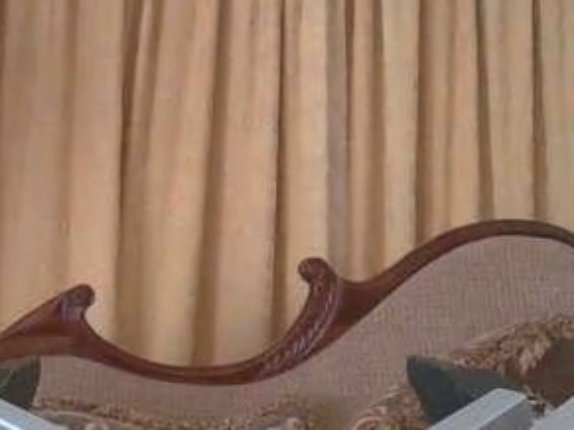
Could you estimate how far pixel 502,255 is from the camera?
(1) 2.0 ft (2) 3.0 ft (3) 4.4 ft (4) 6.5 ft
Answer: 4
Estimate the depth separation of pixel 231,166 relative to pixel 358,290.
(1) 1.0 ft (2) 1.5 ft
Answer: 2
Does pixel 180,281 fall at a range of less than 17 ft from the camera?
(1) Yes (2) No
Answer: 1
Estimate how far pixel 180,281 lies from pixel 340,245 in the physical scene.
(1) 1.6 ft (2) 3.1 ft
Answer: 1
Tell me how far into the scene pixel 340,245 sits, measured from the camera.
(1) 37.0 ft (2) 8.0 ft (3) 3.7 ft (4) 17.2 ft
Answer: 2
